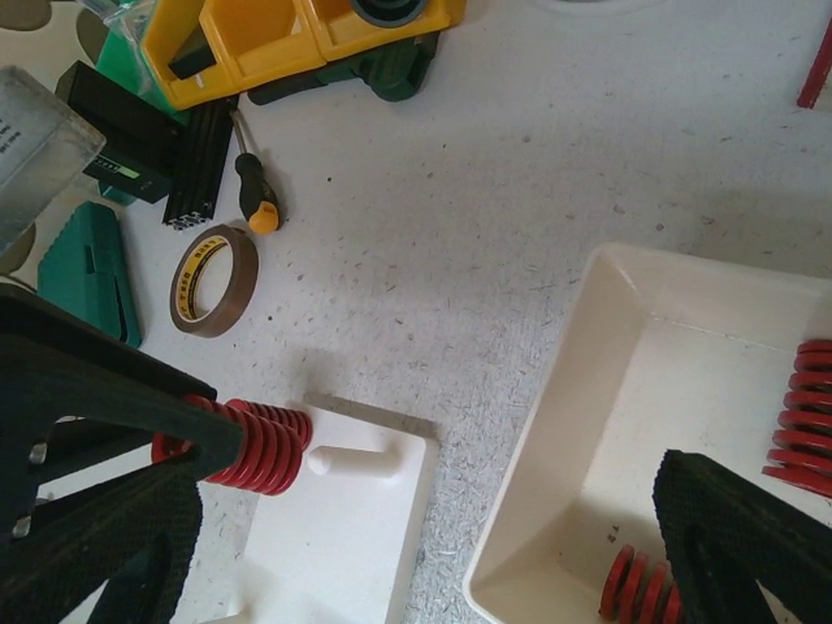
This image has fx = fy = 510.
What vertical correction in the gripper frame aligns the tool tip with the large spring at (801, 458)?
Go 5.3 centimeters down.
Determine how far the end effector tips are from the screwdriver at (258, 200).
It's 36.5 centimeters.
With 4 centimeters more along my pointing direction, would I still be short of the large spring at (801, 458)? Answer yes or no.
Yes
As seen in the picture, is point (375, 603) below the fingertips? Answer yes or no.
Yes.
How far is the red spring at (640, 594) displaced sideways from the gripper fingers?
About 8.7 centimeters to the right, I think.
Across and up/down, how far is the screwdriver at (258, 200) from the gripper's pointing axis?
Go 13.4 centimeters to the left and 3.4 centimeters down.
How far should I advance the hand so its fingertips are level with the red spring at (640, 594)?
Looks like 5.5 centimeters.
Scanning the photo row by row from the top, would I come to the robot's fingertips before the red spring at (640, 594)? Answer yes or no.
Yes.
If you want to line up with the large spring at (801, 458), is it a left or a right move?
Hmm, right.
